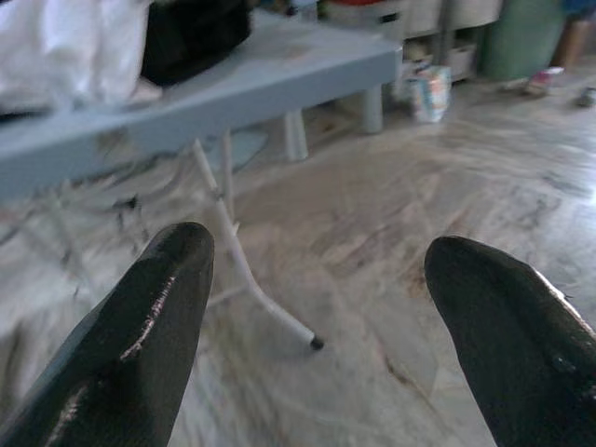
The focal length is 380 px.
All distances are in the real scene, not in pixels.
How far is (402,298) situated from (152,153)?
0.856 m

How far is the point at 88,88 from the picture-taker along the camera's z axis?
35.7 centimetres

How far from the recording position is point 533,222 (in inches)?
49.22

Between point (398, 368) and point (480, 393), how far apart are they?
90.7 centimetres

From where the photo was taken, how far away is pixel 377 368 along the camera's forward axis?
911 millimetres

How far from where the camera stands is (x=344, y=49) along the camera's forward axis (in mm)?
463

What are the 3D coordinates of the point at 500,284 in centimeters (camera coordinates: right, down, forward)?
(3.9, 1.2, 7.4)

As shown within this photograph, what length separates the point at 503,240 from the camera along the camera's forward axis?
1.194 meters

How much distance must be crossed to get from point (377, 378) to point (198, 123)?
74.9 cm

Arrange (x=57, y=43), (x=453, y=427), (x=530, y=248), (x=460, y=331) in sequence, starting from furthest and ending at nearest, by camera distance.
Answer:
(x=530, y=248), (x=453, y=427), (x=57, y=43), (x=460, y=331)

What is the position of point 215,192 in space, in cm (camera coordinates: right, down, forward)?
(-20.5, -7.3, 90.4)

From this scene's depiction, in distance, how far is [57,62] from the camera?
1.161 feet

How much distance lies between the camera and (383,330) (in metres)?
0.985

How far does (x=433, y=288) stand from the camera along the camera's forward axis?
102 mm

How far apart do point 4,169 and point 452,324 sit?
37.2 cm

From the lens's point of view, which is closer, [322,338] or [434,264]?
[434,264]

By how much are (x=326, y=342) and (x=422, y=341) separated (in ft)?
0.791

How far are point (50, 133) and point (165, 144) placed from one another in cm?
9.9

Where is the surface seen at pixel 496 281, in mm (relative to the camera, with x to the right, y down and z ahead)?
(39, 12, 75)

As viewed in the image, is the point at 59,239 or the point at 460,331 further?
the point at 59,239

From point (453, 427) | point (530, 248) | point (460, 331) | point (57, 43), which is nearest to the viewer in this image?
point (460, 331)

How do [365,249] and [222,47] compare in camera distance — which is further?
[365,249]

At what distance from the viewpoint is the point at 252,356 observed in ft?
3.187
